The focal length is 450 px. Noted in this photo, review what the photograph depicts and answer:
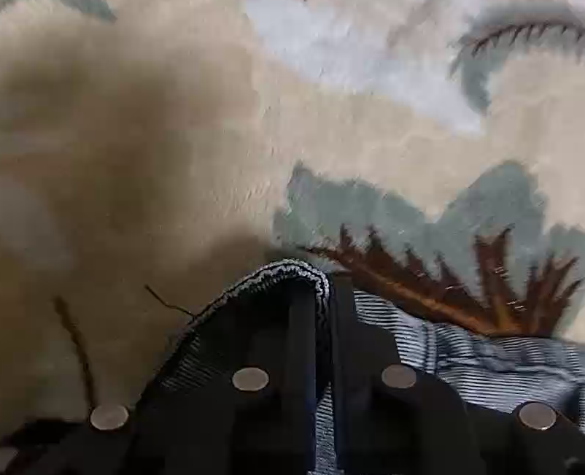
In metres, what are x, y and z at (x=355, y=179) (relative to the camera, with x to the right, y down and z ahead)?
(0.021, -0.019, 0.147)

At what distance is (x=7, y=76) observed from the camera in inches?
3.60

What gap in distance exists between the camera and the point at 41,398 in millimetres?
100

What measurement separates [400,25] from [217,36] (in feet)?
0.265

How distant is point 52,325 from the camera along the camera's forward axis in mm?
104

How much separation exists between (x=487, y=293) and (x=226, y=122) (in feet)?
0.350

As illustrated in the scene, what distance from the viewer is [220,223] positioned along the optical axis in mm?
133

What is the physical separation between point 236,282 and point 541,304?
0.113m

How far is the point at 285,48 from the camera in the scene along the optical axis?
0.508ft

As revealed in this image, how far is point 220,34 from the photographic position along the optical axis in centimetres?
14.6

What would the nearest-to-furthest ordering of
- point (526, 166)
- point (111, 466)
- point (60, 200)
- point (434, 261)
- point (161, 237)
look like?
point (111, 466) → point (60, 200) → point (161, 237) → point (434, 261) → point (526, 166)

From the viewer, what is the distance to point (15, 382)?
0.307 ft

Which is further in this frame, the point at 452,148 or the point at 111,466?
the point at 452,148

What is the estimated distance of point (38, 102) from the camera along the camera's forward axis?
99mm

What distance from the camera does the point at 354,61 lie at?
6.33 inches

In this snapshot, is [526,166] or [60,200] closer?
[60,200]

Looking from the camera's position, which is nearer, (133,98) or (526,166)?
(133,98)

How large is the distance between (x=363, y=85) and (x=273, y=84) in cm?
3.5

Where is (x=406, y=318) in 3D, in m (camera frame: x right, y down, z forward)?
(0.035, 0.026, 0.136)

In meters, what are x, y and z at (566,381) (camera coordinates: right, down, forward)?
(0.099, 0.057, 0.137)

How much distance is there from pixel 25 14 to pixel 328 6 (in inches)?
4.72

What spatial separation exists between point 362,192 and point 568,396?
10.9cm

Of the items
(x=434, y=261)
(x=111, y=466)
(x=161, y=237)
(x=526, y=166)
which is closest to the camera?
(x=111, y=466)
